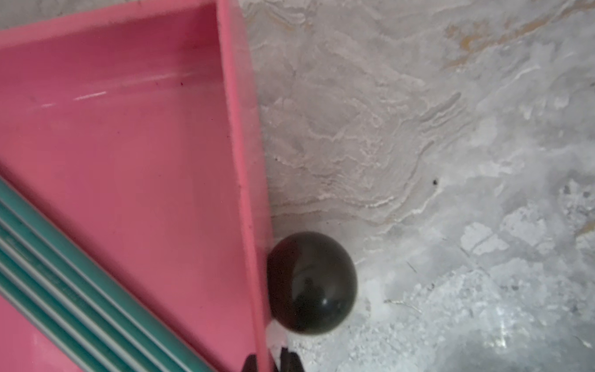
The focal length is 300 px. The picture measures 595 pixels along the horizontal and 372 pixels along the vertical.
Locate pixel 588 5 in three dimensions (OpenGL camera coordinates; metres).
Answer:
(0.108, 0.062, -0.123)

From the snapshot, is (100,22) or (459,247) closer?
(100,22)

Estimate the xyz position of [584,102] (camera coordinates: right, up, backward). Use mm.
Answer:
(108, 29, -123)

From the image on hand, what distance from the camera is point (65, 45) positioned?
0.305 ft

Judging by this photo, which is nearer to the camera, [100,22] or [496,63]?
[100,22]

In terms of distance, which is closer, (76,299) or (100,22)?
(100,22)

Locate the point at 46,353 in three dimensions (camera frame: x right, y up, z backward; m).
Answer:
(-0.118, -0.074, -0.127)

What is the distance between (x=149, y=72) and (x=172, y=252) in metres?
0.070

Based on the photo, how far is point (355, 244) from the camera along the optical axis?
0.126 metres

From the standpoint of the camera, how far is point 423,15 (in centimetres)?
12.3

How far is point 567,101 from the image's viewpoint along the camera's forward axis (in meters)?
0.123

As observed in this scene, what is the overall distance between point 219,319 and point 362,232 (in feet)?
0.227

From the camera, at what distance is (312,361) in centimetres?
12.8

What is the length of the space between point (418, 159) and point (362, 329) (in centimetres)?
7.0

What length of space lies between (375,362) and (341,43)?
125 millimetres

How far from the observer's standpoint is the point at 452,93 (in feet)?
0.403

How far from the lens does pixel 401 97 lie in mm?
123

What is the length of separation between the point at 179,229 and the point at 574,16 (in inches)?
6.79

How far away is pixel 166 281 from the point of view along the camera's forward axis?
123 millimetres

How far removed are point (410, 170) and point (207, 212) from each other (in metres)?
0.085

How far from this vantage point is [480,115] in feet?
0.403
